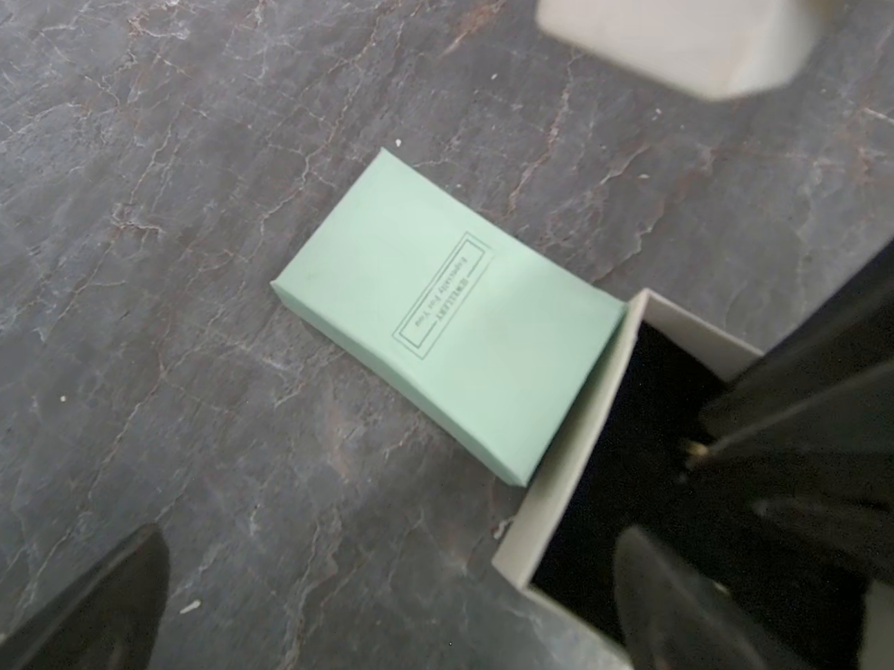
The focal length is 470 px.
**Question:** Should the TCP slide left or right to align with the mint-green rectangular cardboard lid at (470, 320)?
**Answer:** For the mint-green rectangular cardboard lid at (470, 320), it's right.

**Question:** How far ahead of the fingertips is the mint-green rectangular cardboard lid at (470, 320), measured along the gripper's pointing direction, in millimetres?
**Answer:** I'd say 40 mm.

**Question:** Up or down in my own frame, to aim at the mint-green rectangular cardboard lid at (470, 320)?
**Answer:** Direction: up.

